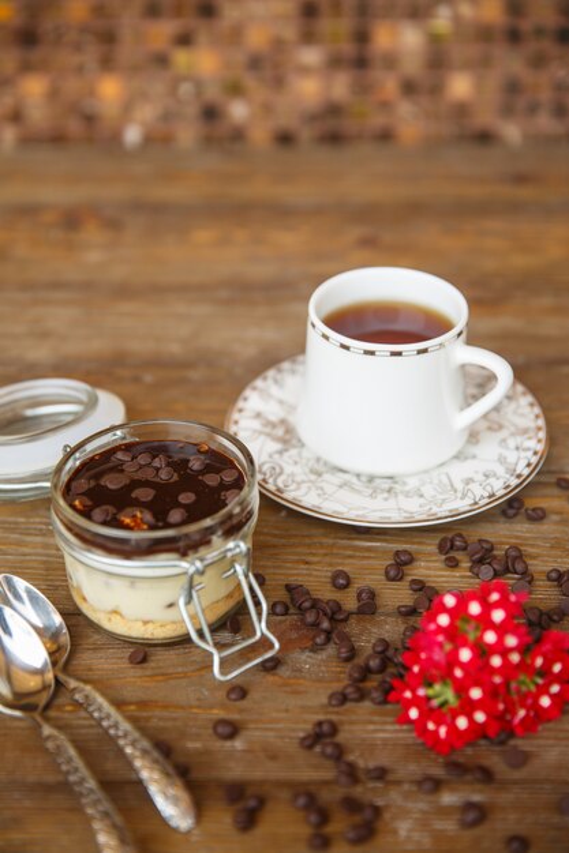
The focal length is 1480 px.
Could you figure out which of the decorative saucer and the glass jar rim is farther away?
The decorative saucer.
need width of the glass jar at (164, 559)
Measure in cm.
~8.7 centimeters.
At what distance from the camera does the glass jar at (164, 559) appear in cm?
~58.1 centimeters.
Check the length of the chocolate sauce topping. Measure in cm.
~7.6 centimeters.
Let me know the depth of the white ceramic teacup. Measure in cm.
~66.6 centimeters.
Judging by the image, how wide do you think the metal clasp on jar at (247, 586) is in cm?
~3.4 centimeters.
